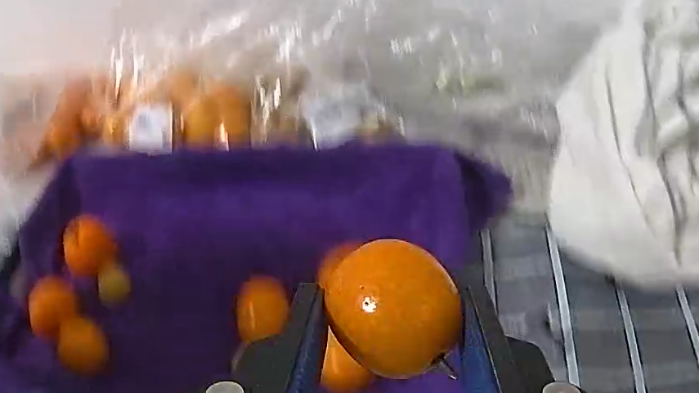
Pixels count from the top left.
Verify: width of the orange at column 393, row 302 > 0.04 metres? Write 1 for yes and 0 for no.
0
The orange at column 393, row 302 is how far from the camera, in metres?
About 0.103 metres.
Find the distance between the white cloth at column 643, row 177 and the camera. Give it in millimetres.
About 258 millimetres.
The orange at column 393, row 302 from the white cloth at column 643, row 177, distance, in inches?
About 8.3 inches.
